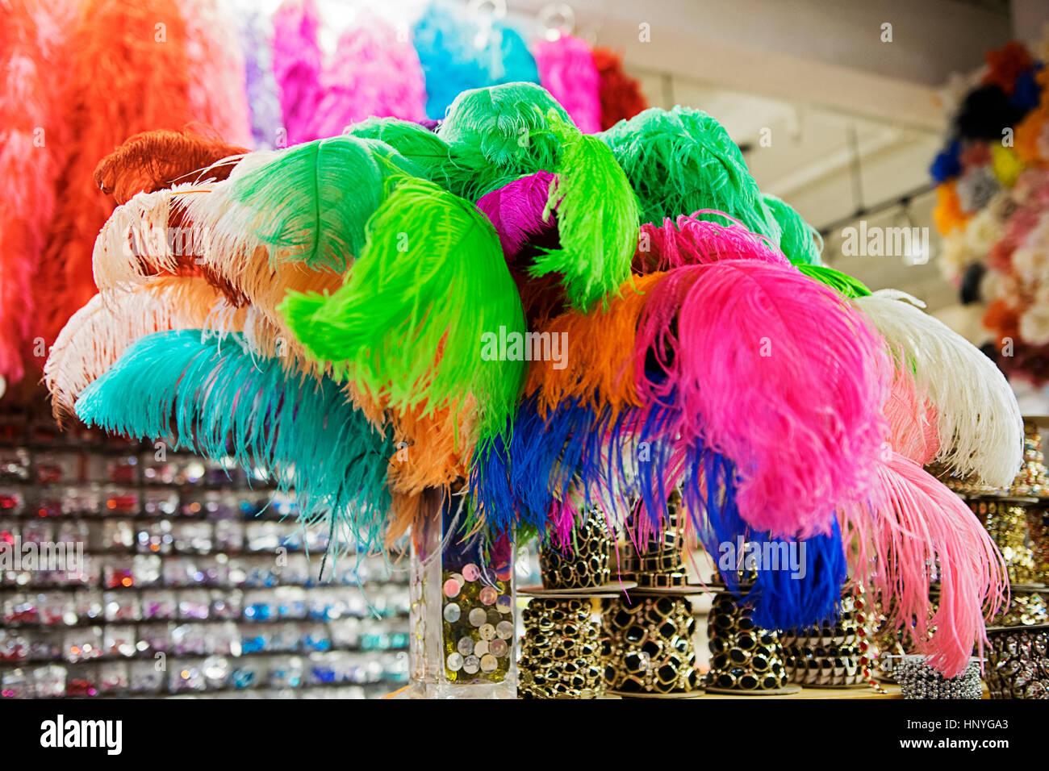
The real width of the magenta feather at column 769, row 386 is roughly 0.17 metres.
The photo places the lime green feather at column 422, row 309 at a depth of 1.14 metres.
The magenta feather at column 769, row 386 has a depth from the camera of 1.10 metres.
